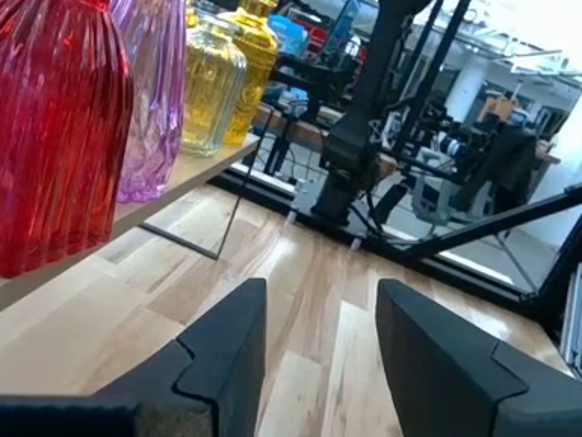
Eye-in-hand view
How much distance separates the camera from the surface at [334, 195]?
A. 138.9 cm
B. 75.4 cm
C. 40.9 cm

B

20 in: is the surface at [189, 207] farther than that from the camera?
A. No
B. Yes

B

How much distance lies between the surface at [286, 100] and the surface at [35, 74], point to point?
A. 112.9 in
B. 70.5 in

B

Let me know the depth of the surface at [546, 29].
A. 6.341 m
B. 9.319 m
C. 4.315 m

C

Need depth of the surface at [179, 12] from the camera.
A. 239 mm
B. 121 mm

A

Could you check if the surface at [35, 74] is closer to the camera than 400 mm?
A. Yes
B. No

A

